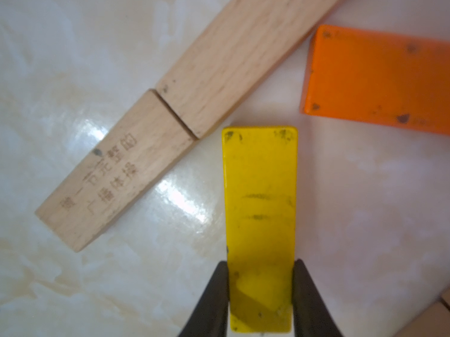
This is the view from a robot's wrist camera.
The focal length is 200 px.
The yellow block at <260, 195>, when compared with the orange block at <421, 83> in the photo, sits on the left.
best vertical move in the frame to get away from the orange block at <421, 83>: down
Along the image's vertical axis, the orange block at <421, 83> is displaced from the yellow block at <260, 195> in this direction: up.
